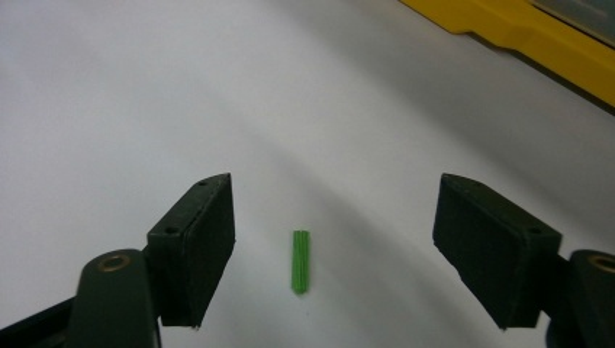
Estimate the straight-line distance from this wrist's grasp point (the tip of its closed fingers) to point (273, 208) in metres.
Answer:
0.039

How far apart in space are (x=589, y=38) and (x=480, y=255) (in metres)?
0.129

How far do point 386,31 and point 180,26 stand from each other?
12.0 cm

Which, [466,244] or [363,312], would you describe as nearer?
[466,244]

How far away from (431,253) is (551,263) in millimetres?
66

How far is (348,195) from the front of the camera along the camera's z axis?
0.470ft

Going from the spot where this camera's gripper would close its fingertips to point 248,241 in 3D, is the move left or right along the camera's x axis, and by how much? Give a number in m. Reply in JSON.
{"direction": "left", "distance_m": 0.034}

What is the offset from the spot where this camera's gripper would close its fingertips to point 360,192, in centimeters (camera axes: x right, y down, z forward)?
(1.6, 0.0, 3.1)

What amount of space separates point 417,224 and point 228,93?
0.114m

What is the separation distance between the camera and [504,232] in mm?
72

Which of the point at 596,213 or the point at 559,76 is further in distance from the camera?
the point at 559,76

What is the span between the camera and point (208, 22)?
18.5cm

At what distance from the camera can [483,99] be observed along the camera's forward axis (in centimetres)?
15.8

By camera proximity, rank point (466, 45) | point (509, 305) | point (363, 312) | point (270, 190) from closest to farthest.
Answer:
point (509, 305) → point (363, 312) → point (270, 190) → point (466, 45)

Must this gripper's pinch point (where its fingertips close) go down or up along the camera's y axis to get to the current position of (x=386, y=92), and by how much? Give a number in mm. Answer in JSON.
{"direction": "up", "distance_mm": 51}

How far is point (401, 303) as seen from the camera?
126 millimetres

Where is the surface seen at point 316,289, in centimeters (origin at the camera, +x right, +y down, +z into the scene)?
(0.4, 4.7, 12.9)

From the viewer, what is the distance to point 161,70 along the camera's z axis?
17.3cm

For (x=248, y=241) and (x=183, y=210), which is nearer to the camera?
(x=183, y=210)

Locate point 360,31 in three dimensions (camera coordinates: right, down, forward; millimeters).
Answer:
(31, -82, 178)

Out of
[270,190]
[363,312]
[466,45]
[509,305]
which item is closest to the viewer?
[509,305]

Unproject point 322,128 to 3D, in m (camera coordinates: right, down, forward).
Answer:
(0.008, -0.023, 0.156)

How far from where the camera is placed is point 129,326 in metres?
0.048

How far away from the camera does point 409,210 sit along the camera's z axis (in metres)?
0.139

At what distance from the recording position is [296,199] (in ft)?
0.470

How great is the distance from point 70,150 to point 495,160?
0.207 meters

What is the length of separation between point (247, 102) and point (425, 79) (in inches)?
3.70
